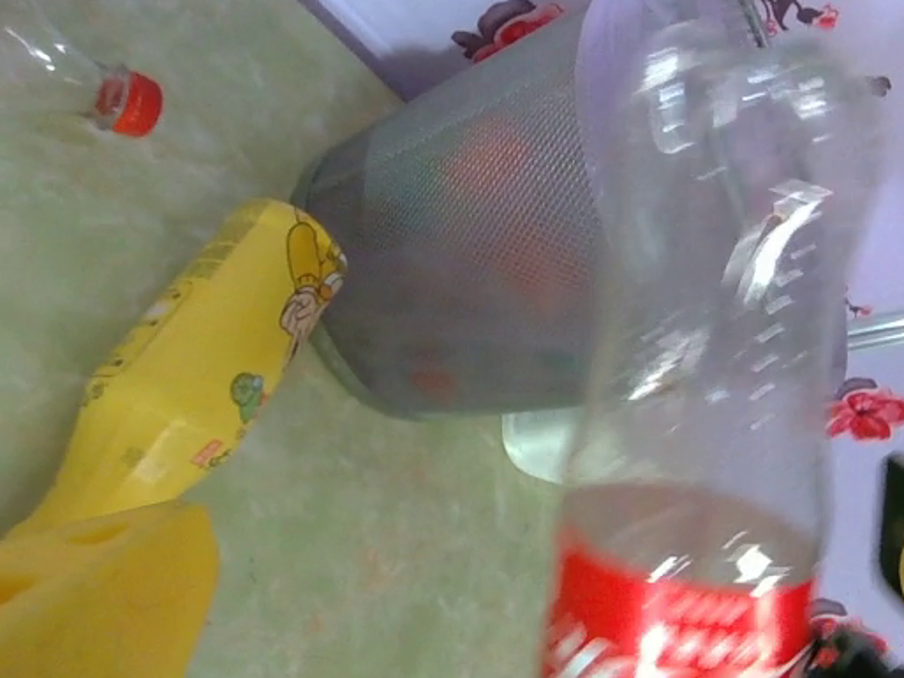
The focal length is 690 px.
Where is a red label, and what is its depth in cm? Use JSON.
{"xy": [629, 640], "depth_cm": 14.1}
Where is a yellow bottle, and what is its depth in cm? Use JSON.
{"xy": [175, 395], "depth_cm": 28.3}
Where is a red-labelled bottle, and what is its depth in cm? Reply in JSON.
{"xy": [693, 509], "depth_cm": 14.4}
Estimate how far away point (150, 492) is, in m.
0.278
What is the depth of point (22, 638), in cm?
6.2
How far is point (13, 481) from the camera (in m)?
0.280
